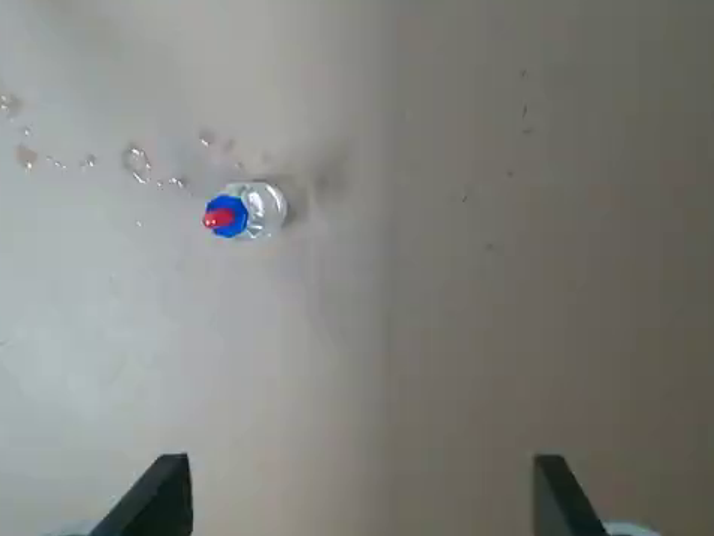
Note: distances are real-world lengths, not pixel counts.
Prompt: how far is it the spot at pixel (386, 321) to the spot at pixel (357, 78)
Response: 24.5 centimetres

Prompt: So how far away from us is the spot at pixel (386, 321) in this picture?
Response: 60.1 centimetres

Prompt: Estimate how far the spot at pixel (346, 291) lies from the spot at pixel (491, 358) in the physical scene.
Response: 16.5 centimetres

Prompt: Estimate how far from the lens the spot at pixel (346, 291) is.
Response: 60.1 centimetres

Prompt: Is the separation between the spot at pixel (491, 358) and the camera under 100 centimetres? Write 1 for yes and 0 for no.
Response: 1

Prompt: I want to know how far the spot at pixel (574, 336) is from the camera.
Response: 57.8 centimetres

